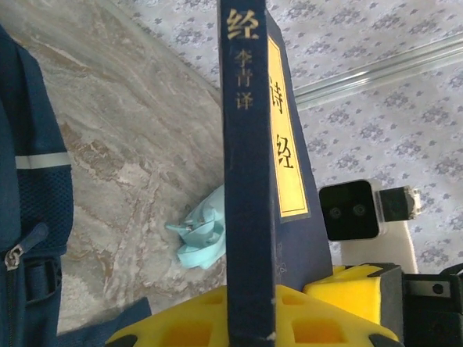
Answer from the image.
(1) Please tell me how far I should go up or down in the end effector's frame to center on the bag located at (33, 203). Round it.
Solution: The TCP, moving up or down in gripper coordinates to center on the bag located at (33, 203), needs to go 4 centimetres down.
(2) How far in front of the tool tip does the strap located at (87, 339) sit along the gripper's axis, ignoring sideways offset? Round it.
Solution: Close to 14 centimetres.
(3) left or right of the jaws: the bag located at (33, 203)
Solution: Should be left.
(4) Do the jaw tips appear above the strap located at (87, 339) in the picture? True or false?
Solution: True.
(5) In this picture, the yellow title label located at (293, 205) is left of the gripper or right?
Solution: Pretty sure it's right.
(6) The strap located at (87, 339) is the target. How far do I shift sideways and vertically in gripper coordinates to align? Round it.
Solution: Move the gripper 16 centimetres left and 20 centimetres down.
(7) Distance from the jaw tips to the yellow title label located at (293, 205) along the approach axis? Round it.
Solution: Still 6 centimetres.
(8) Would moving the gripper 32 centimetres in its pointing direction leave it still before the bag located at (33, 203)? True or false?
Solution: false
